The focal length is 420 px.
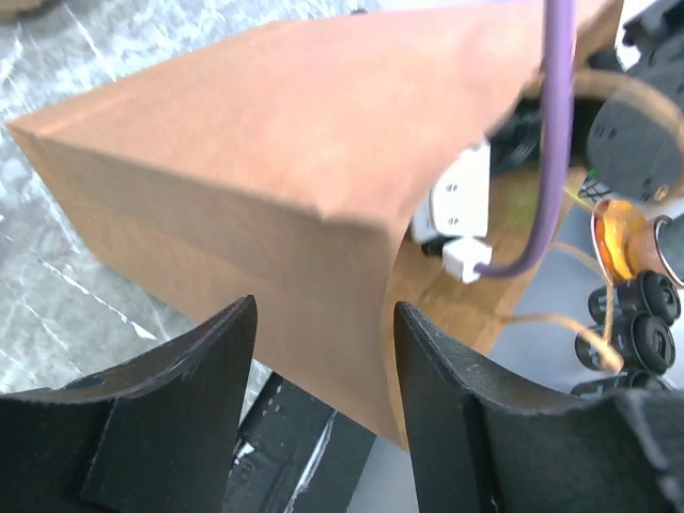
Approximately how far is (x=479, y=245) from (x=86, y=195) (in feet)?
0.74

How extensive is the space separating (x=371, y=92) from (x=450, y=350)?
0.404 feet

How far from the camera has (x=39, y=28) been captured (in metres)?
0.38

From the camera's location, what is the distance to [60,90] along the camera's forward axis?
1.233 feet

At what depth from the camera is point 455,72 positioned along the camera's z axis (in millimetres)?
175

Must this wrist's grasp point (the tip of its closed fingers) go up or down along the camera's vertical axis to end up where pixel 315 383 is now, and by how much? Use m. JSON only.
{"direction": "down", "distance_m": 0.040}

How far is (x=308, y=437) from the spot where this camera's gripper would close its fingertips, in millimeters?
287

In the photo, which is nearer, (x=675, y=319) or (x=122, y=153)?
(x=122, y=153)

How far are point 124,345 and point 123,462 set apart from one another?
31.8cm

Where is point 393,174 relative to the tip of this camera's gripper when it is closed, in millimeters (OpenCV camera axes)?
(22, -44, -19)

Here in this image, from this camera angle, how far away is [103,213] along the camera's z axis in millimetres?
247

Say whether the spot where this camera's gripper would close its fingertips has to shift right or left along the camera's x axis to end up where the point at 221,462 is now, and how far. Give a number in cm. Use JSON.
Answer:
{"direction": "left", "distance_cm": 2.6}

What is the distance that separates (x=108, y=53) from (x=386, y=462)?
1.621ft

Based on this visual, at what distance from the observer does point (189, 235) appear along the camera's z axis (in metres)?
0.18

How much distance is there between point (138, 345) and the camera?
346 millimetres

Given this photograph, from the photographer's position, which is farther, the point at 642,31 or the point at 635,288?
the point at 635,288

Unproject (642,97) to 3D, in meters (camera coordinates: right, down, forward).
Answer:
(0.122, -0.065, 0.166)

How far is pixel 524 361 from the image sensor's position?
1.872ft

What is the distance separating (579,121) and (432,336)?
0.15m

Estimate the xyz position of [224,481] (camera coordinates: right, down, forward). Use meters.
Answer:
(-0.032, 0.061, 0.114)

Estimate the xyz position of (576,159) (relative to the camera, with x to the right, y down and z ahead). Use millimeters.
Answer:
(113, -48, 198)

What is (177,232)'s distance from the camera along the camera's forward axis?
0.629 feet

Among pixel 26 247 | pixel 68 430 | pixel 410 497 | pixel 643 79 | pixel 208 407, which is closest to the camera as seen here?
pixel 68 430

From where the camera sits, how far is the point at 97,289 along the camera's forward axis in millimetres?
344

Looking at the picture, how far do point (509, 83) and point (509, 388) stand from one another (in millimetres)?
124

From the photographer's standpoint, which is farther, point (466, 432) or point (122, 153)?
point (122, 153)

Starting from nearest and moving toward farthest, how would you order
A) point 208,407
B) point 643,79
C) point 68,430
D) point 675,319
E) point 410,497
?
point 68,430
point 208,407
point 643,79
point 410,497
point 675,319
